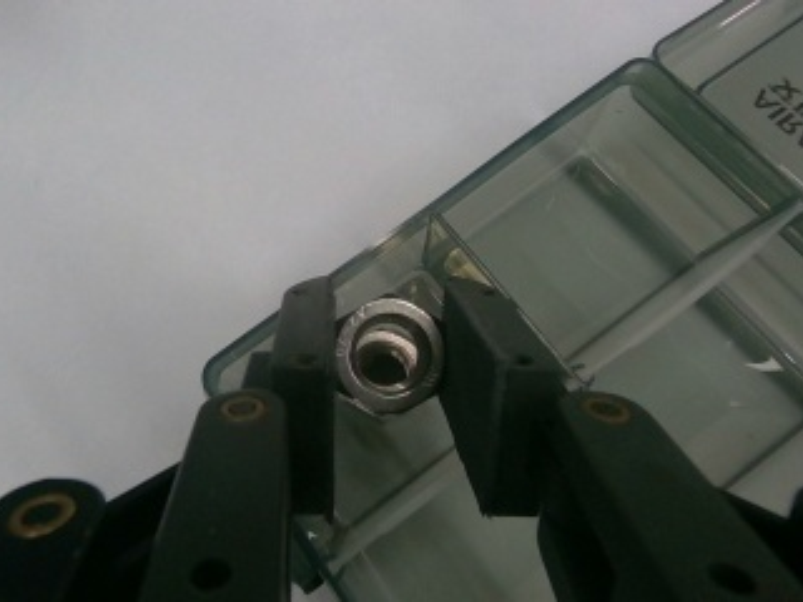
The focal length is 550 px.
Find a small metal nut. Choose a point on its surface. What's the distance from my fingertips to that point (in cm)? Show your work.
Where the fingertips would meet: pixel (380, 332), depth ≈ 11.2 cm
Small metal nut: pixel (387, 344), depth ≈ 9.7 cm
Ahead = object depth − fingertip depth = 9.7 − 11.2 = -1.5 cm
Right of the fingertips ≈ 0.0 cm
Down from the fingertips ≈ 0.1 cm
Total distance = √(ahead² + right² + down²) = √((-1.5)² + 0.0² + 0.1²) = 1.5 cm
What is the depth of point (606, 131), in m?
0.16
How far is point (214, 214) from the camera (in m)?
0.17
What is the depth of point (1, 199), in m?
0.18
